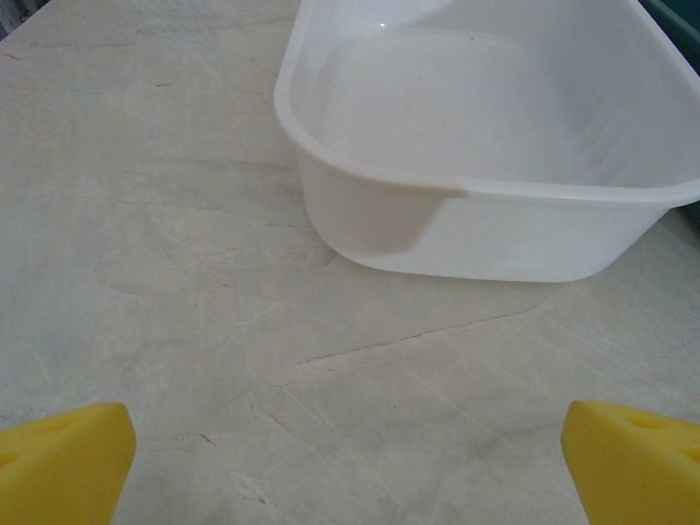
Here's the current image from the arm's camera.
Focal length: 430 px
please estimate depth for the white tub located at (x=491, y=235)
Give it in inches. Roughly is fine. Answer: 6 in, roughly.
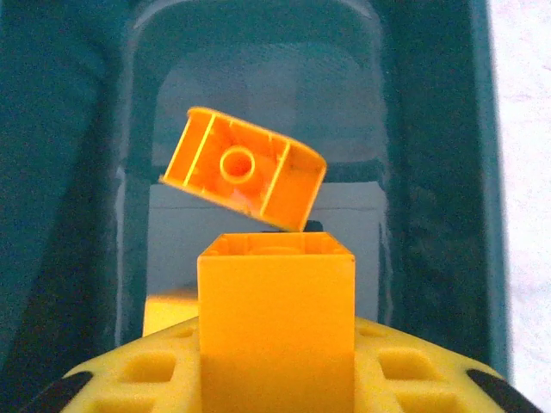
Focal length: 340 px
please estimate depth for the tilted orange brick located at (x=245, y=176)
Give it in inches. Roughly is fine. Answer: 5 in, roughly.
